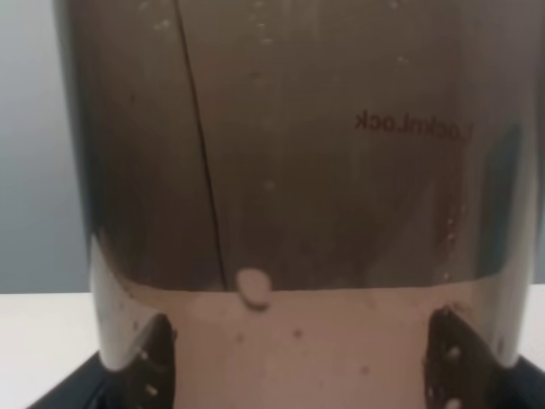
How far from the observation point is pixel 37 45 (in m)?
0.338

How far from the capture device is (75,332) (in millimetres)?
239

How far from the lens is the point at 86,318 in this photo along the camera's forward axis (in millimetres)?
247

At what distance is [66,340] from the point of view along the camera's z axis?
0.772ft

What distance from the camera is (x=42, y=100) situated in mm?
352

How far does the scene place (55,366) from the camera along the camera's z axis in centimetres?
22.1

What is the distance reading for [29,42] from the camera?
0.338 m
